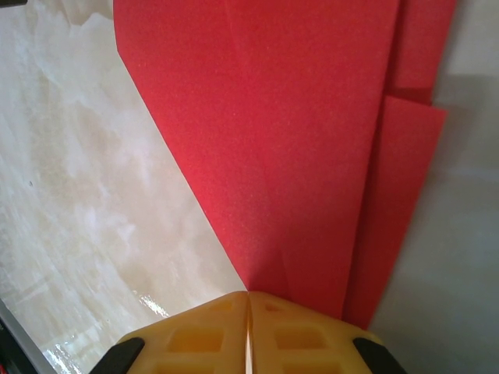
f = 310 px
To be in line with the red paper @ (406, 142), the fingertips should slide 3 cm to the right.
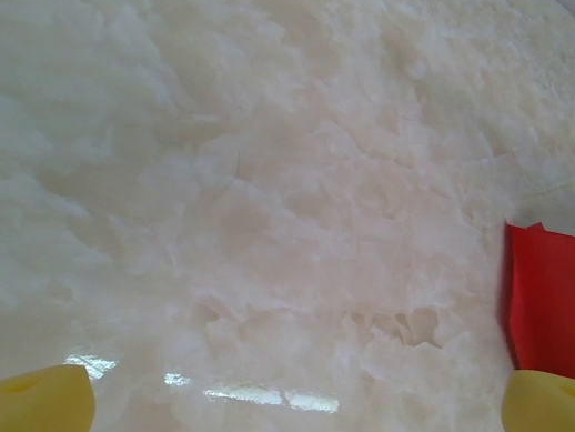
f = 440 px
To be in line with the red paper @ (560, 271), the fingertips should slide 20 cm to the right.
